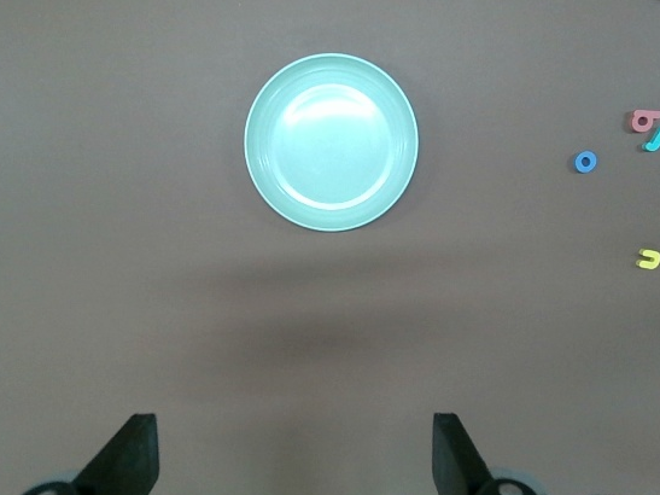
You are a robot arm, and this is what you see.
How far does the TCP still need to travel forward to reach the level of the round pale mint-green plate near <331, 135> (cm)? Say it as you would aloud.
forty centimetres
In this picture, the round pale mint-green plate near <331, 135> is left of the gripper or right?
right
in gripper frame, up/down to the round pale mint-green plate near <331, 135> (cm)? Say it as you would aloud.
up sixteen centimetres
